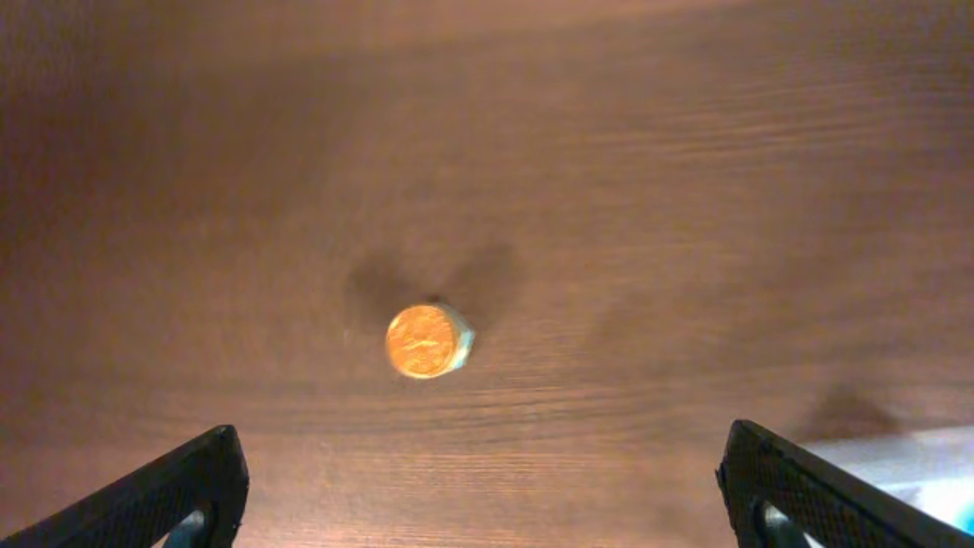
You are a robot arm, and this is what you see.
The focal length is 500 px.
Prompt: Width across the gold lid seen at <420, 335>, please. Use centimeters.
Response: 3.8 centimetres wide.

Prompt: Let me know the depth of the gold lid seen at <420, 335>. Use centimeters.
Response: Close to 26.6 centimetres.

